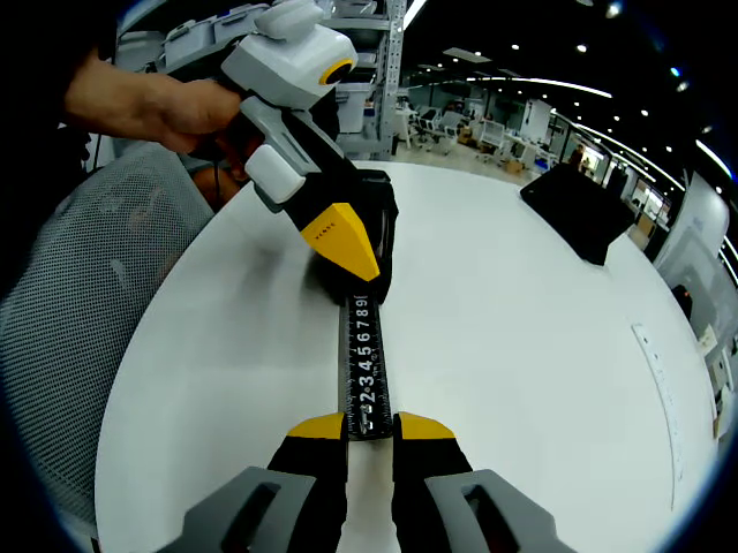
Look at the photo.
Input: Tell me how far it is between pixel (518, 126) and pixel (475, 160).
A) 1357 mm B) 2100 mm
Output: B
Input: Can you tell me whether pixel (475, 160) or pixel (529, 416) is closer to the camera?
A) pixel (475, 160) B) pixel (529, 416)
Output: B
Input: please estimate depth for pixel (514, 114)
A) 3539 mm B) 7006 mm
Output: A
